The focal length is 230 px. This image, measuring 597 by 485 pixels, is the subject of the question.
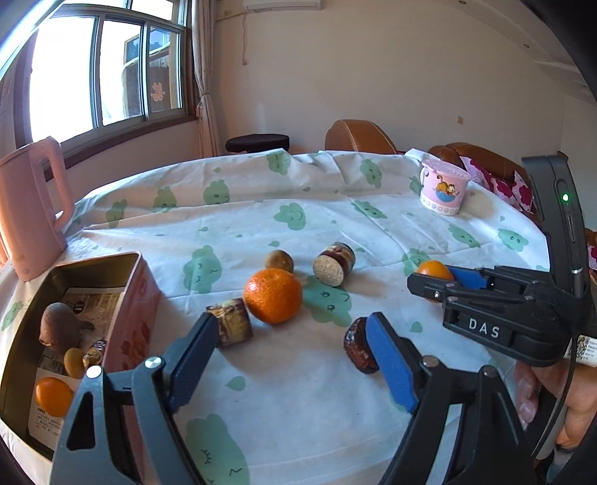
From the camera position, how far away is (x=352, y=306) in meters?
0.19

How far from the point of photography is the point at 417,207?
368 millimetres

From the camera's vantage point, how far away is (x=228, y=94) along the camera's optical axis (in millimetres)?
1956

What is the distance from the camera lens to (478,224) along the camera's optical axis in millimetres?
321

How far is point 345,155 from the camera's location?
0.41m

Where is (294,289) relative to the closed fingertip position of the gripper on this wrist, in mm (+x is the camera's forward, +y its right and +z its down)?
(43, 2, -9)

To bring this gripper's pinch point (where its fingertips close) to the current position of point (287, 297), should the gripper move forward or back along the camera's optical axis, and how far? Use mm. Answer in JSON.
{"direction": "forward", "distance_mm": 37}

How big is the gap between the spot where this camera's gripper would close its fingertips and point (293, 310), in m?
0.04

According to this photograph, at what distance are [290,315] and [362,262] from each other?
4.35 inches

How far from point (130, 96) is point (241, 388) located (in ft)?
6.31

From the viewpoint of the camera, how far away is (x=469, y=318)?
9.2cm

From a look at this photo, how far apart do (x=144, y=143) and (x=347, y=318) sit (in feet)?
5.72

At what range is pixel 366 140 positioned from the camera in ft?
3.88

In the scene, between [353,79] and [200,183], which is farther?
[353,79]

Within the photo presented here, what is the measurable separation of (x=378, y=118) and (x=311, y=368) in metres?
2.59

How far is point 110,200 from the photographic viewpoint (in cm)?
30.9

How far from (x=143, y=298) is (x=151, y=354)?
0.157 feet

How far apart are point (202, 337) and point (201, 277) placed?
135mm

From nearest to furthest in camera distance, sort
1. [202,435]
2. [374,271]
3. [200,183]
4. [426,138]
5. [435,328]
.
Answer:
[202,435] < [435,328] < [374,271] < [200,183] < [426,138]

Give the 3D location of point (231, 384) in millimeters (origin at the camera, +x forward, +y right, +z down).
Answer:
(135, -42, 89)

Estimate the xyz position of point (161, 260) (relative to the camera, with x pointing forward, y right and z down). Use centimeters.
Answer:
(23.9, -15.4, 0.7)

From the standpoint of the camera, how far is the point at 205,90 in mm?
1670

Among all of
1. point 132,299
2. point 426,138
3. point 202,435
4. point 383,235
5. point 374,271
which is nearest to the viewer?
point 202,435

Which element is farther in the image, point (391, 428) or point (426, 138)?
point (426, 138)

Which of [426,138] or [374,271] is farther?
[426,138]

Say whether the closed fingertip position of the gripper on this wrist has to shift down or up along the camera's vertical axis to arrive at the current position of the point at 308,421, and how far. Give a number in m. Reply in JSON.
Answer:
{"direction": "down", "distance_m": 0.070}

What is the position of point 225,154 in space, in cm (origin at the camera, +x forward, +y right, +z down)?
(221.0, -71.9, -108.7)
